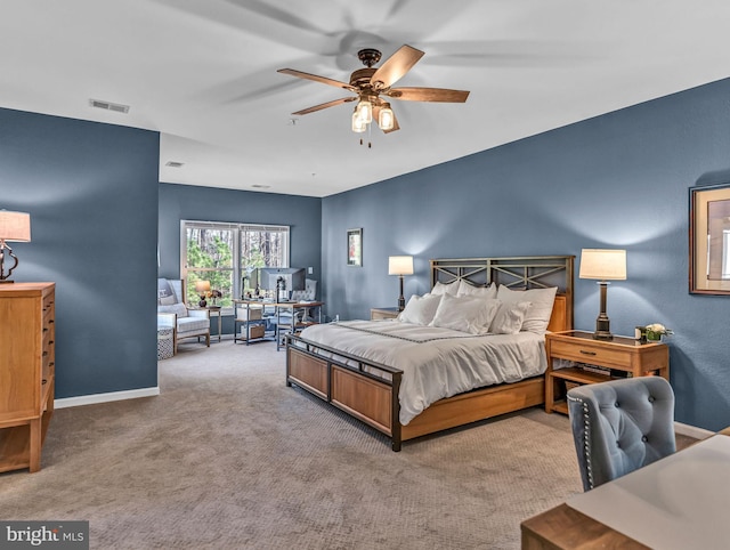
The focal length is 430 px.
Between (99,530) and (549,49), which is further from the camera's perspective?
(549,49)

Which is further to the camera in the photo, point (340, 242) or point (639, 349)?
point (340, 242)

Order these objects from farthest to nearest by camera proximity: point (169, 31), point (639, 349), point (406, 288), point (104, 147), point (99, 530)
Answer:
point (406, 288) → point (104, 147) → point (639, 349) → point (169, 31) → point (99, 530)

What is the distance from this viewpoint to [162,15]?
248 centimetres

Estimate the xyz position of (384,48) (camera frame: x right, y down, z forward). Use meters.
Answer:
(0.13, -1.53, 2.88)

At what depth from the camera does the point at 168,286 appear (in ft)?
23.7

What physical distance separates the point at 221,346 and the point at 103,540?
5253 millimetres

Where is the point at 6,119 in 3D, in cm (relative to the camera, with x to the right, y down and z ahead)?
(-332, -144, 394)

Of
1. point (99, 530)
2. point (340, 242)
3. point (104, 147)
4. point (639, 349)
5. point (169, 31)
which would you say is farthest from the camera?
point (340, 242)

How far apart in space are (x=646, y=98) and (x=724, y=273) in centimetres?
162

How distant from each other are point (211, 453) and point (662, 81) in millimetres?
4512

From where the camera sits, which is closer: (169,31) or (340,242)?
(169,31)

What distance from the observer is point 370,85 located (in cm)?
282

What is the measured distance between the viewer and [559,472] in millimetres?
2871

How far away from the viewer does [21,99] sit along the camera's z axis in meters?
3.74

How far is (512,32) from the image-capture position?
2.67 metres

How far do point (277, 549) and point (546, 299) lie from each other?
11.2ft

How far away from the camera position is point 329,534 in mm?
2207

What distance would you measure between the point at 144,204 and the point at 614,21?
4.40 meters

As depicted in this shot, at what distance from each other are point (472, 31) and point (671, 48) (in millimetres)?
1398

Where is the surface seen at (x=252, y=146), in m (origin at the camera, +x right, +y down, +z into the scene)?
(-1.38, -1.58, 5.22)

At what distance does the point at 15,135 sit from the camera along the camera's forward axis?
397 centimetres

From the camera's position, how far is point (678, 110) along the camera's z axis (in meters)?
3.57
